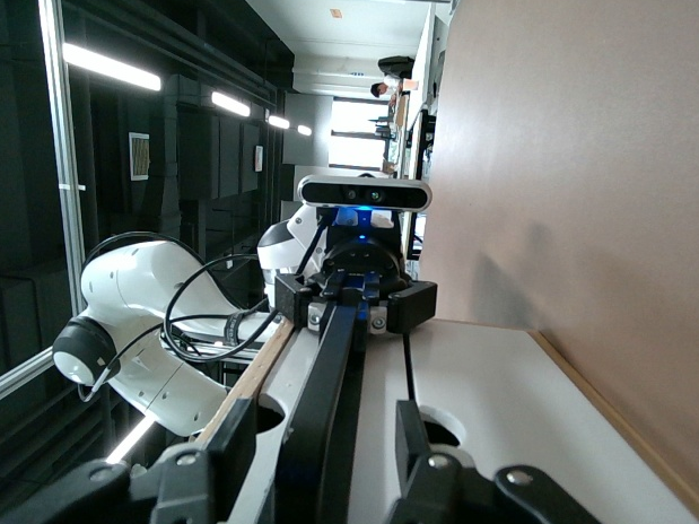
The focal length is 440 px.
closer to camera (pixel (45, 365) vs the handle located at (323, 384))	handle located at (323, 384)
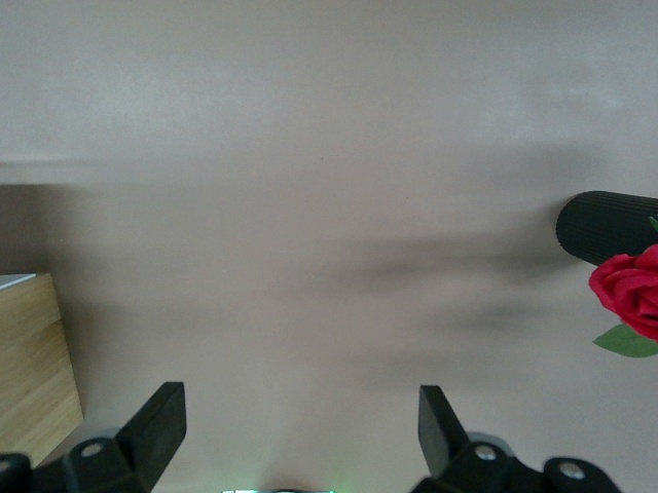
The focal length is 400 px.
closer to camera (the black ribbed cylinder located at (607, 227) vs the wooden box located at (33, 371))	black ribbed cylinder
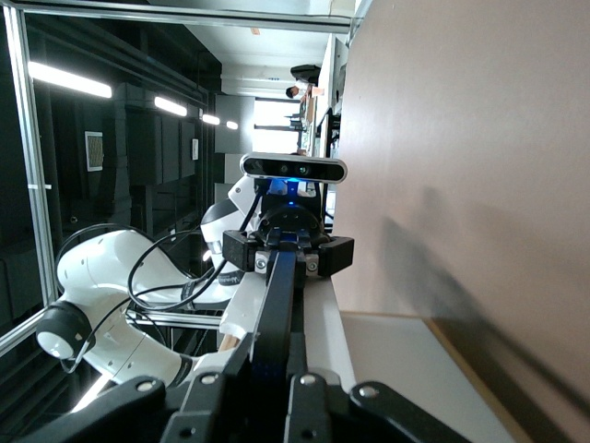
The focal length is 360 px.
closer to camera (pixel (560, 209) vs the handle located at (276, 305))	handle located at (276, 305)
